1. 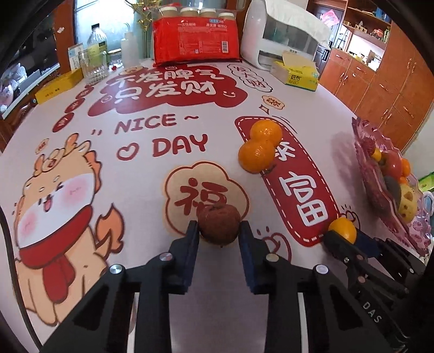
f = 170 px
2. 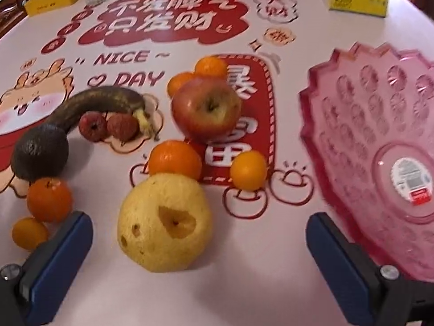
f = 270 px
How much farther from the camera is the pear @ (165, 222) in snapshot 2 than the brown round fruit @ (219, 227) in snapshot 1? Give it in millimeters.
69 mm
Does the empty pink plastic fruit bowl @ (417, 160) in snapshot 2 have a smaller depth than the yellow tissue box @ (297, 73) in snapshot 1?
Yes
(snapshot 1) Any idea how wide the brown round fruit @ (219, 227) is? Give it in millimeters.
28 mm
